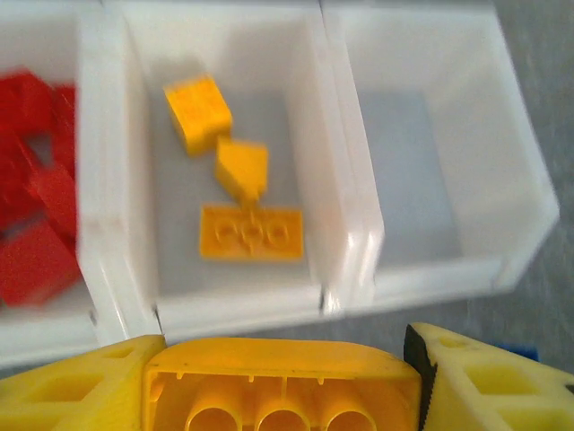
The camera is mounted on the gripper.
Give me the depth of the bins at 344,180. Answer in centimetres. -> 18.0
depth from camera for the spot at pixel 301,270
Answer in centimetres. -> 24.2
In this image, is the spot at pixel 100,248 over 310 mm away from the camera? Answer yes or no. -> No.
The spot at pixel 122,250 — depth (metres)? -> 0.154
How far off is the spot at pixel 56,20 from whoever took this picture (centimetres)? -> 18.0
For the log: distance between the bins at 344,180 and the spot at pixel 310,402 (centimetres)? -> 12.3
